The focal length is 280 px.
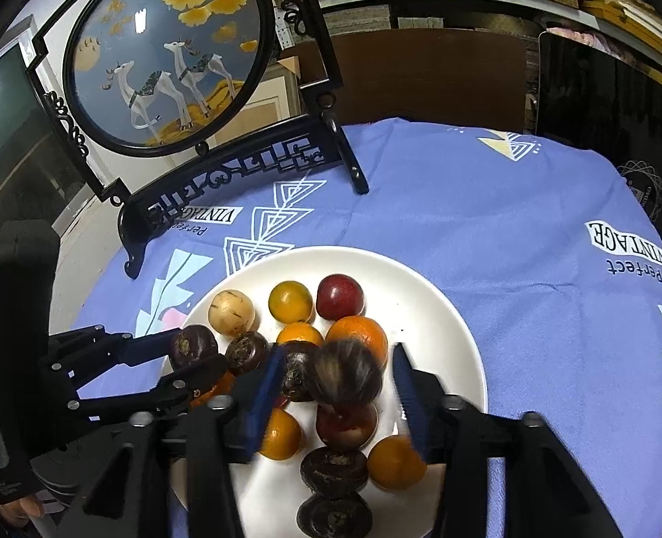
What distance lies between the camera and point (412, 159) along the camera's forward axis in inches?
13.83

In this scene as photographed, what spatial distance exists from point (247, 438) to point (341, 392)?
0.160 feet

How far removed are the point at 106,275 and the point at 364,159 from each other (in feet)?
1.64

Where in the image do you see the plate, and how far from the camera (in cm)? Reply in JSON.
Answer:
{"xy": [445, 314], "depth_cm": 18.0}

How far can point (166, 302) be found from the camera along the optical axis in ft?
0.99

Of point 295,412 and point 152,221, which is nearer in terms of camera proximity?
point 295,412

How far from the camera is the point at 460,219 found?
26.5cm

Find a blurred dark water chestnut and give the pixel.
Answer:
(348, 371)

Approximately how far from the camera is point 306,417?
0.597 ft

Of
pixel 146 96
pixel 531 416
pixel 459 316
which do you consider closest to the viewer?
pixel 531 416

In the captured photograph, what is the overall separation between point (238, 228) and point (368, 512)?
1.120ft

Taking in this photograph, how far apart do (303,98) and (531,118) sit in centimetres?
84.7

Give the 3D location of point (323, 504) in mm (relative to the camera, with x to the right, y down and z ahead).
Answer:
(-6, 141, 122)

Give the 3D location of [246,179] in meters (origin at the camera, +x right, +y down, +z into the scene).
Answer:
(-0.125, -0.132, 0.380)

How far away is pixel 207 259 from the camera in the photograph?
33.0cm

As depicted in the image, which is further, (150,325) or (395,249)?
(150,325)

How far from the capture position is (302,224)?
324 millimetres

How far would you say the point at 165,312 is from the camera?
29.2cm

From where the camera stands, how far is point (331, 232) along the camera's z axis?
303mm
